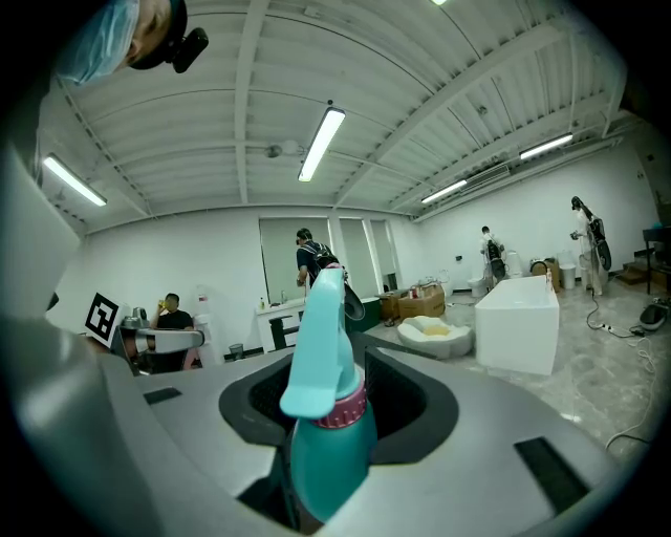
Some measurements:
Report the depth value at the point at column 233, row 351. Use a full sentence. The point at column 233, row 351 sits 7.1 feet from the camera.
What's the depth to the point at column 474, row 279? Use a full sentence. The distance from the camera to the point at column 474, row 279 comes out to 10.8 feet.
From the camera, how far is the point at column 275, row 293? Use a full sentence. The distance between the lens and the point at column 275, row 293 is 9.7 feet.
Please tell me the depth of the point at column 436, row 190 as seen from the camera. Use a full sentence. From the look of it, the point at column 436, row 190 is 10.8 feet from the camera.
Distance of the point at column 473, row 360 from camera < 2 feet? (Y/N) N
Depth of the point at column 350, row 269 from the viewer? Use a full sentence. The camera sees the point at column 350, row 269 at a depth of 12.3 feet.
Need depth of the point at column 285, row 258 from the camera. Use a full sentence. The point at column 285, row 258 has a depth from the camera of 10.4 feet.
